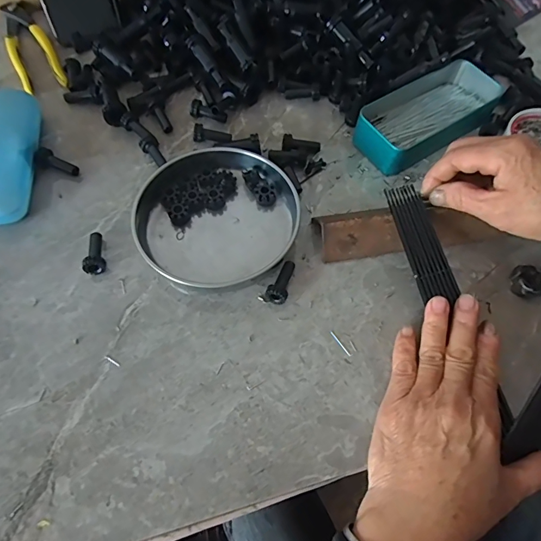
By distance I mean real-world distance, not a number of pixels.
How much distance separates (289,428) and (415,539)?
0.102 m

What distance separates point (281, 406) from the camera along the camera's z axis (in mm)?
300

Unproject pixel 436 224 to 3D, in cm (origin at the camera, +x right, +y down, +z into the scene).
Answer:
(15.1, -4.1, 36.7)

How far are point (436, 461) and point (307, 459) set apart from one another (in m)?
0.086

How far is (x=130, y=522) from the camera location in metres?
0.263

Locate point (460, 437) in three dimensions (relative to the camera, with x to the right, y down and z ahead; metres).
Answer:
(0.120, 0.105, 0.251)

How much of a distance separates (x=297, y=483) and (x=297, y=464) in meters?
0.012

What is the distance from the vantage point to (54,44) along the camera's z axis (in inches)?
19.58

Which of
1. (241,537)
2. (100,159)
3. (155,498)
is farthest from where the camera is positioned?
(241,537)

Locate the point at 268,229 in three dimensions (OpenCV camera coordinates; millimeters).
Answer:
(-2, -36, 369)

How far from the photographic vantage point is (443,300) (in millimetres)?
309

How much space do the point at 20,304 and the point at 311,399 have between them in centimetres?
24.9

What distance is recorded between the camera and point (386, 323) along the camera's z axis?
33.2 centimetres

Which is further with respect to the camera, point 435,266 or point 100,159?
point 100,159

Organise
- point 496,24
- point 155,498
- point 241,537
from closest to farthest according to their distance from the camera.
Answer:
point 155,498 → point 241,537 → point 496,24

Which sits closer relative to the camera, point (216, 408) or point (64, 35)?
point (216, 408)

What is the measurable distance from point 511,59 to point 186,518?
1.937 feet

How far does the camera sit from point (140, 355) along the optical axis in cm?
31.6

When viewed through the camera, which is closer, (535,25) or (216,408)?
(216,408)

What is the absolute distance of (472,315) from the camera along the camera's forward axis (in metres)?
0.303

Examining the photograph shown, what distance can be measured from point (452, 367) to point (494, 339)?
1.70 inches

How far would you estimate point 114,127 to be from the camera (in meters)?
0.432

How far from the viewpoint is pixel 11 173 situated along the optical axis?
37.0 cm
